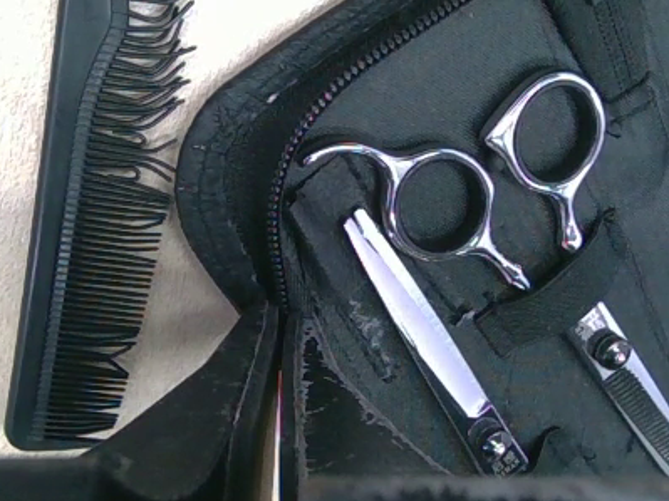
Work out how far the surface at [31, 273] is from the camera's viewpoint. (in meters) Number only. 0.133
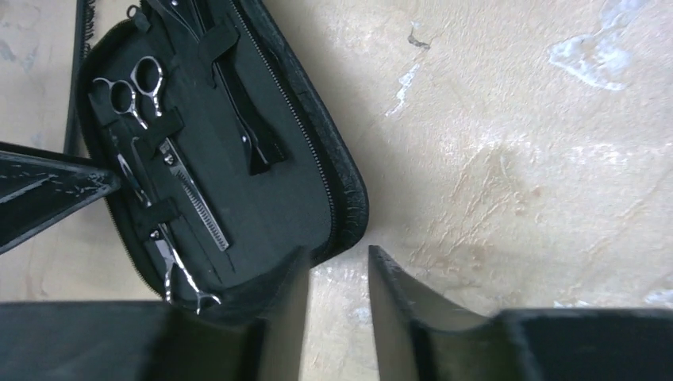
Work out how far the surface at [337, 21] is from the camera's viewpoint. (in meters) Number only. 0.191
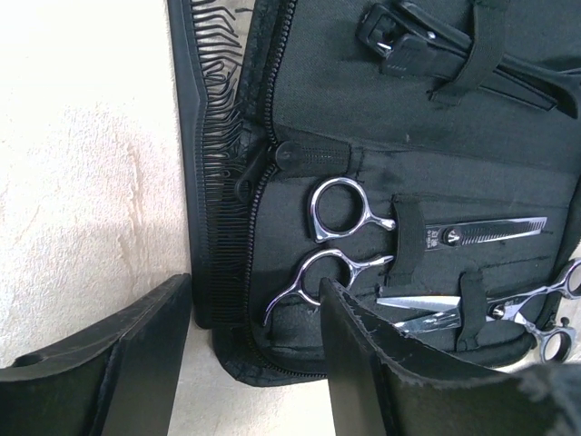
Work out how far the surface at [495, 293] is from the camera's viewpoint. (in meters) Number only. 0.210
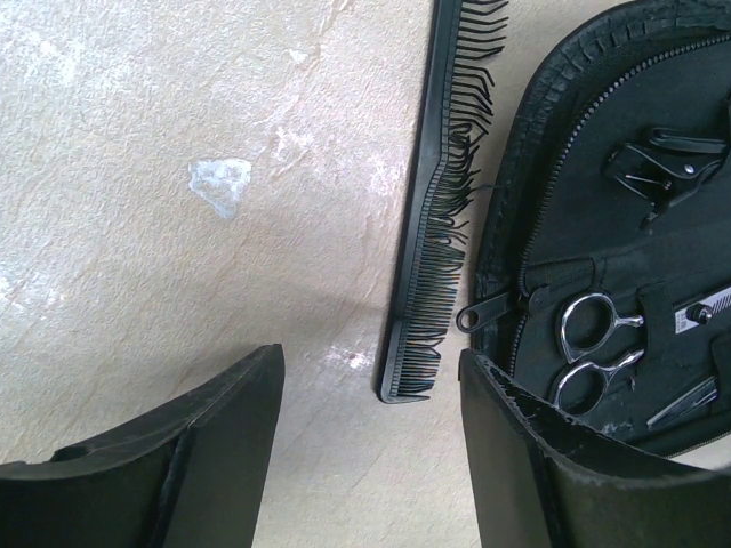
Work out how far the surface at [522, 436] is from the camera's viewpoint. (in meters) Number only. 0.080
